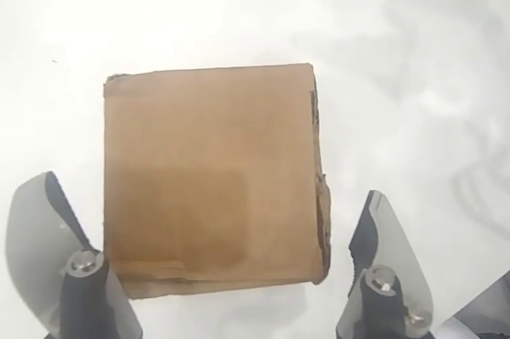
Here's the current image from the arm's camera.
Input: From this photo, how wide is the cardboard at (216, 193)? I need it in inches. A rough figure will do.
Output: 3
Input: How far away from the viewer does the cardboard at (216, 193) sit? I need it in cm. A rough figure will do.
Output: 11
